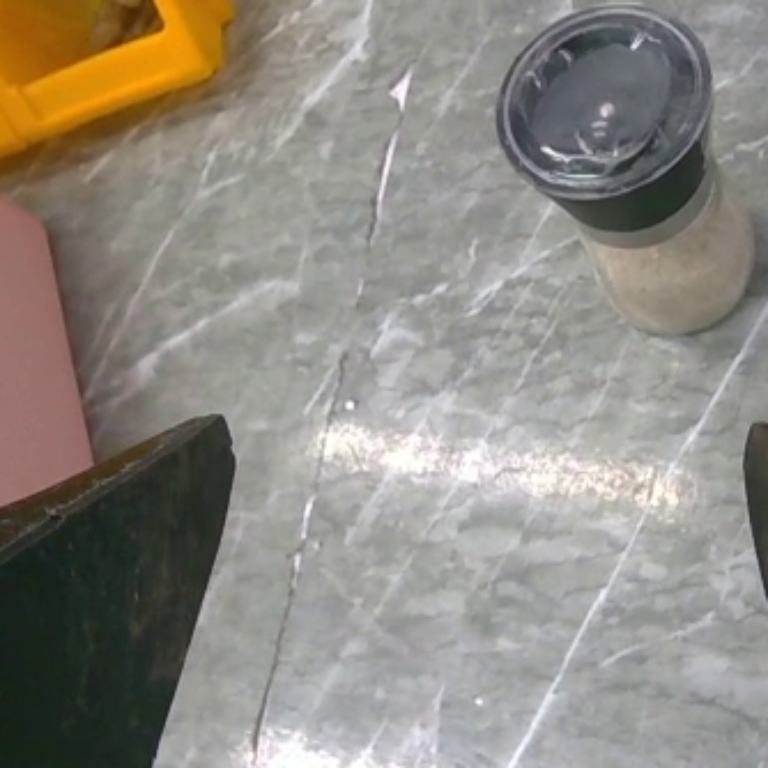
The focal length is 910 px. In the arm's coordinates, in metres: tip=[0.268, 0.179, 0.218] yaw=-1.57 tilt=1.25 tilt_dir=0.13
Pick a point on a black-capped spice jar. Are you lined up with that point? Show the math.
Black-capped spice jar: at (605, 95)
Going straight down, the gripper lands at: (707, 562)
Error right in the image ≈ 0.004 m
Error up in the image ≈ 0.115 m
Image right, in the arm's axes = (cos(yaw), sin(yaw)) = (cos(-1.57), sin(-1.57)) = (0.001, -1.000)
Image up, in the arm's axes = (-sin(yaw), cos(yaw)) = (1.000, 0.001)
Move = error right × image right + error up × image up = 0.004 × (0.001, -1.000) + 0.115 × (1.000, 0.001) = (0.115, -0.004) m
Target = tip + move = (0.268, 0.179) + (0.115, -0.004) = (0.383, 0.175) m
Length of the move = √(0.115² + (-0.004)²) = 0.115 m
Lined up (within 0.02 m)? 0.115 ≥ 0.02, so no
